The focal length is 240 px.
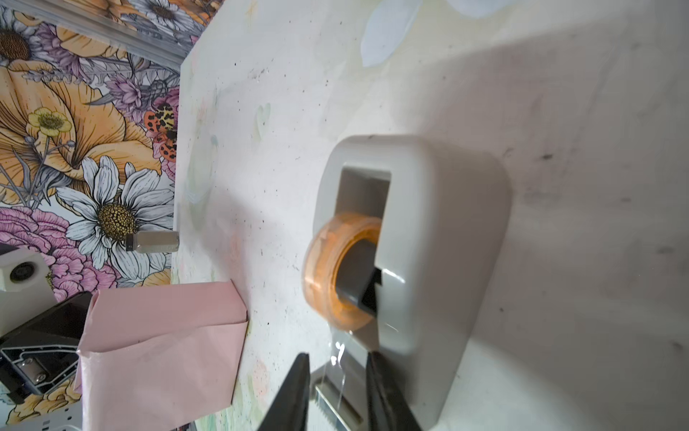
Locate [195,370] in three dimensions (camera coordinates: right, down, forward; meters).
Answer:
(-0.153, 0.143, 0.260)

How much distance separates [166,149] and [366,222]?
33.89 inches

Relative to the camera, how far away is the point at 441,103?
110 millimetres

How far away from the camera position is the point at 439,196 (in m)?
0.06

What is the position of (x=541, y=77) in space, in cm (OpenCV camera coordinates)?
(7.1, -4.9, 8.3)

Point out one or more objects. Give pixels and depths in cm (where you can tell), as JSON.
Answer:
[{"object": "tape strip", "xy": [337, 376], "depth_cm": 11.0}, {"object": "tape dispenser", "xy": [447, 231]}]

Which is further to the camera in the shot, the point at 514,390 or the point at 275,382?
the point at 275,382

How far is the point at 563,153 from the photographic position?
7.9 centimetres

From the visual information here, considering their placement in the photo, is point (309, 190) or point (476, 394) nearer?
point (476, 394)

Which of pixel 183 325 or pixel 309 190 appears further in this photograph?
pixel 183 325

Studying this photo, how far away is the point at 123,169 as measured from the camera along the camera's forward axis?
2.214 ft

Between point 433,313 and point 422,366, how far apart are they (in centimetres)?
2.0

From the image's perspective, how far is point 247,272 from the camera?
28.2cm

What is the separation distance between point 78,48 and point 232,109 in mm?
594

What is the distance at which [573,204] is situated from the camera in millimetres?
77

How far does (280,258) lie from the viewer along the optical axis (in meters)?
0.22

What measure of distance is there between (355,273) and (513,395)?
7.4cm

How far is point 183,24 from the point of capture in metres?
0.54
